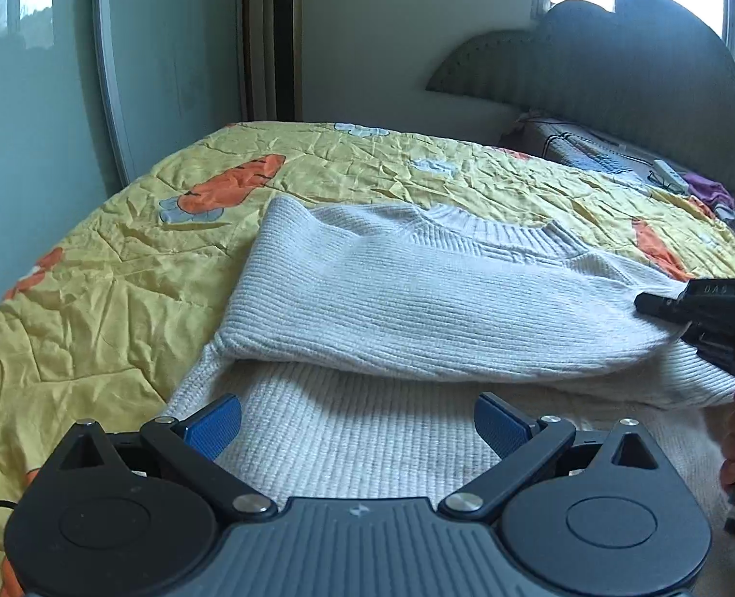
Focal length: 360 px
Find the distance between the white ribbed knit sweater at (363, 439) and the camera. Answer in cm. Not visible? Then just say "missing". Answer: 18.0 cm
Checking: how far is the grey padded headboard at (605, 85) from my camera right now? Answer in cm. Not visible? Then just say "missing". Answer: 105.6 cm
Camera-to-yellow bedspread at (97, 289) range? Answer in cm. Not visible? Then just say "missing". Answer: 25.3 cm
